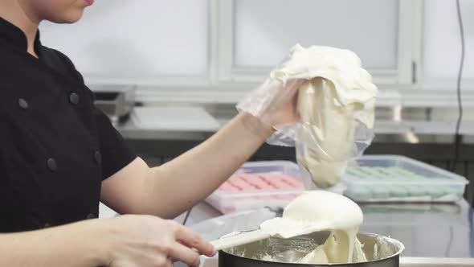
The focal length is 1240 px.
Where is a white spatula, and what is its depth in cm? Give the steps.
Position in the image: (297, 219)
Endpoints: (212, 244), (355, 203)
Size in pixels = sqrt((355 - 212)^2 + (244 - 203)^2) = 149 px
True size ≈ 21.7 cm
Distance from the camera = focal length * true size / size in pixels = 1240 * 21.7 / 149 = 180.6 cm
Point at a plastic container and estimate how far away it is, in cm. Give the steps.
Position in the image: (400, 181)
Endpoints: (344, 176), (464, 186)
Size in pixels = sqrt((464 - 344)^2 + (186 - 176)^2) = 120 px
True size ≈ 26.8 cm
Distance from the camera = focal length * true size / size in pixels = 1240 * 26.8 / 120 = 276.9 cm
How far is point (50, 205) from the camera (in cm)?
198.6
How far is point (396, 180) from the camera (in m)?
2.76
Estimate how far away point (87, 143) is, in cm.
209.3
